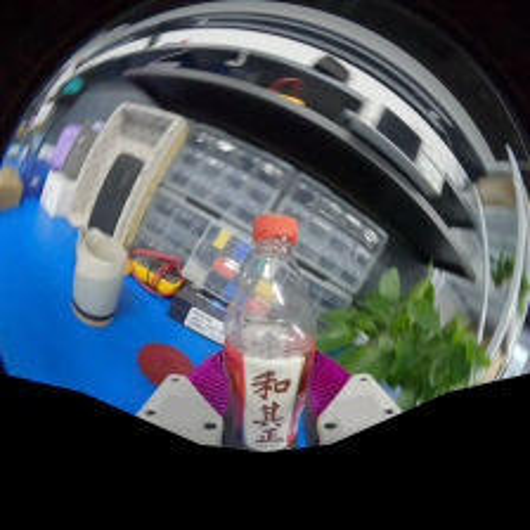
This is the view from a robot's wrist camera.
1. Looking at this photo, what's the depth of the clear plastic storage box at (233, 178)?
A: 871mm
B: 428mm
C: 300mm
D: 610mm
B
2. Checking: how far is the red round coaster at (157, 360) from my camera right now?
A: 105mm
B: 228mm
B
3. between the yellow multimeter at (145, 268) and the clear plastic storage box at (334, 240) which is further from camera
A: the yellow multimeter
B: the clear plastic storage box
B
